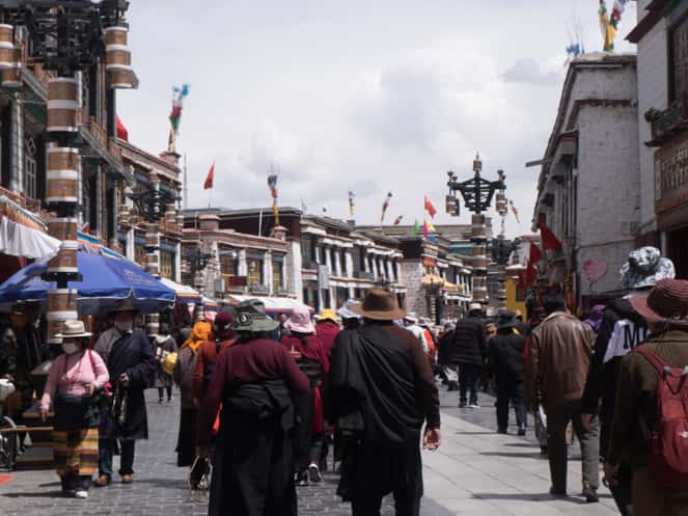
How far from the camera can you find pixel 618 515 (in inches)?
381

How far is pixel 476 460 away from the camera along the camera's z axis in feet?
46.3

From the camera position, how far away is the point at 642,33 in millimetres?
26790

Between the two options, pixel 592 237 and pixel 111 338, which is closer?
pixel 111 338

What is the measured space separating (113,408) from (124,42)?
4.32m

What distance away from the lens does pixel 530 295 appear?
32848 mm

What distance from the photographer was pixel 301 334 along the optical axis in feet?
39.6

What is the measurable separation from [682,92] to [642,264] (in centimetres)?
1668

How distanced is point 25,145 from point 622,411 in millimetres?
25373

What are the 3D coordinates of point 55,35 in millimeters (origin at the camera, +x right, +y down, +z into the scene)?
(-3411, -2626, 14037)

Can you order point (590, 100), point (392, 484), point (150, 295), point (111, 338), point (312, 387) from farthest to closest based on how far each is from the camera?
point (590, 100) → point (150, 295) → point (111, 338) → point (312, 387) → point (392, 484)

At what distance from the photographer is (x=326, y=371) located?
1257 centimetres

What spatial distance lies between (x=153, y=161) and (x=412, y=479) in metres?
51.0

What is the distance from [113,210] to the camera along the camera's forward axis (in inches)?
1667

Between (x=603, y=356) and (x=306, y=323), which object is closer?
(x=603, y=356)

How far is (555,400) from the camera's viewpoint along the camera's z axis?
1071cm

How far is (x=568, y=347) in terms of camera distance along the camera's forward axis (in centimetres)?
1070

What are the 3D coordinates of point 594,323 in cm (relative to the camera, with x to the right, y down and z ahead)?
(279, 73, 1331)

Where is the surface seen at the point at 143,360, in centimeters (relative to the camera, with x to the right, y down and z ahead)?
(-218, 112, 1299)

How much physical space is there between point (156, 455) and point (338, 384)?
28.9 ft

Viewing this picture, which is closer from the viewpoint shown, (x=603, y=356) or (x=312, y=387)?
(x=603, y=356)

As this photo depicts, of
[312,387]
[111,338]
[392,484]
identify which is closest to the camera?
[392,484]

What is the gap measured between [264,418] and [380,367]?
0.84 m
